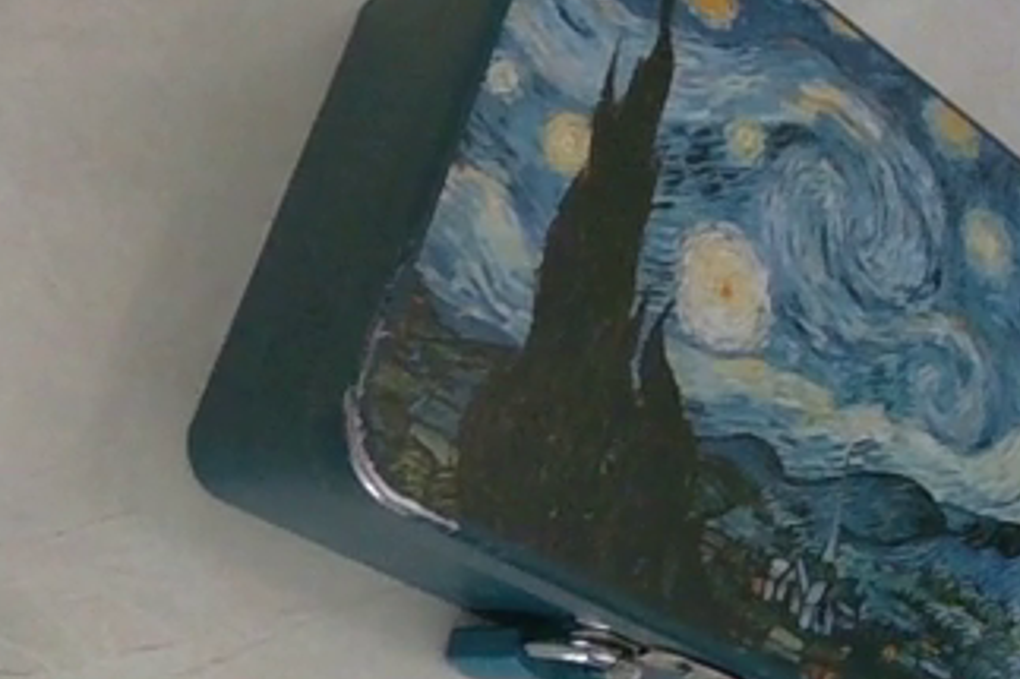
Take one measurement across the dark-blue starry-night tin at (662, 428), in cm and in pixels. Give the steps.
Real span ≈ 14.9 cm
Opposite edges: (492, 673), (908, 74)
Span in pixels = √((908 - 492)² + (673 - 74)²) = 729 px
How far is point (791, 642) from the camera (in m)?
0.217
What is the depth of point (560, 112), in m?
0.208
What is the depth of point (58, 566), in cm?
23.2
